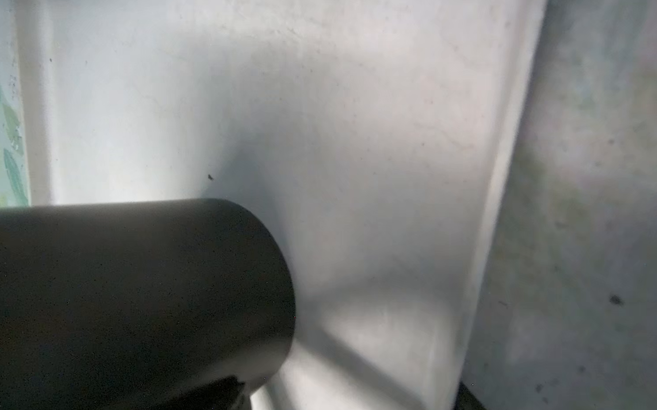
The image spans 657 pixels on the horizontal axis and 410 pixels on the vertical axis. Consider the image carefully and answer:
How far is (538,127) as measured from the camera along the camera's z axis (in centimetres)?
7.4

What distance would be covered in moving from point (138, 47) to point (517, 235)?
0.174m

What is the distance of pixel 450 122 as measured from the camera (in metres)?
0.082

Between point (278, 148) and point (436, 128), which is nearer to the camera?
point (436, 128)

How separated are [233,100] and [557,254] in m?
0.117

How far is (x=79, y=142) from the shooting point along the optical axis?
19.1cm

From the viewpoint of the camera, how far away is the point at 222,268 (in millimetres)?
96

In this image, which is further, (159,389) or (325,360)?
(325,360)

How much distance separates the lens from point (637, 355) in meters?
0.067

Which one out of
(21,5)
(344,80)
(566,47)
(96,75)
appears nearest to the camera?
(566,47)

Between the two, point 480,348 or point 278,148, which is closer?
point 480,348

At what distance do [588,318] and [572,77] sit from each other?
0.183ft

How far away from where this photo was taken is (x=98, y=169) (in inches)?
7.16

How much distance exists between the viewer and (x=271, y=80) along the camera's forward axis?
4.32 inches

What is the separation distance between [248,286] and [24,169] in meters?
0.258

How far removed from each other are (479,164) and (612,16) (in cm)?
3.9

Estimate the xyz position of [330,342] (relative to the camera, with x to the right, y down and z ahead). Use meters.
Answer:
(0.001, 0.049, 0.110)

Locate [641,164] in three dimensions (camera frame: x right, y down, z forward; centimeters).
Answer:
(7.1, -0.9, 6.5)

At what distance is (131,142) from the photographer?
0.526ft

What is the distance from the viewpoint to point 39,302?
64 mm

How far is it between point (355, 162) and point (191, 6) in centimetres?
9.3

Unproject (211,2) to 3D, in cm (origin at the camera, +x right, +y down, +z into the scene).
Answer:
(-4.4, -7.2, 12.1)

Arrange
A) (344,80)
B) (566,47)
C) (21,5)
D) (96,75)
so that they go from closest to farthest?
1. (566,47)
2. (344,80)
3. (96,75)
4. (21,5)
